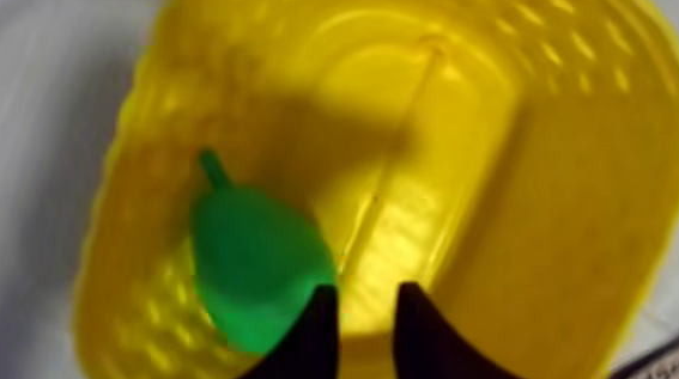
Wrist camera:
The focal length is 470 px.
> The yellow basket near (595, 184) closer than the spot at (95, 286)? Write 1 for yes and 0 for no.
0
> How far does the spot at (276, 127) lie from the point of view of this shot in inches?
9.1
> How far is the spot at (171, 95) from where the picture was taken in inches?
6.1
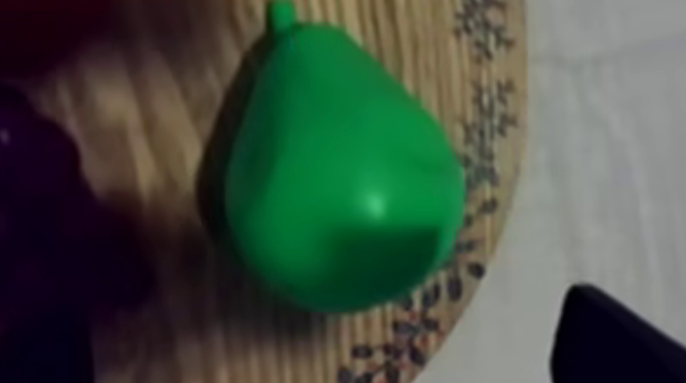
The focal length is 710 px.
> The spot at (449, 338) closer than the spot at (9, 120)? Write 1 for yes and 0 for no.
0
> How far does the spot at (621, 278) lie from the point of view of this shot in inches?
12.1
> How far is the pear near (343, 182) from where the picture was taken in inches?
7.1
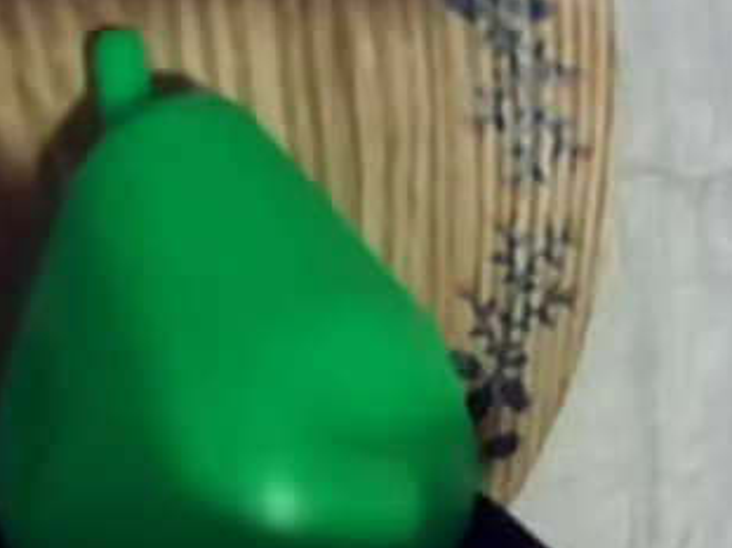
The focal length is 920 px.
> The green pear near (229, 424) closer than the spot at (714, 311)? Write 1 for yes and 0 for no.
1
> How far does the spot at (709, 71) lie from the point of view of this shot in inches?
7.9
> How far is the spot at (415, 485) from where the picture was taken in inches?
4.6
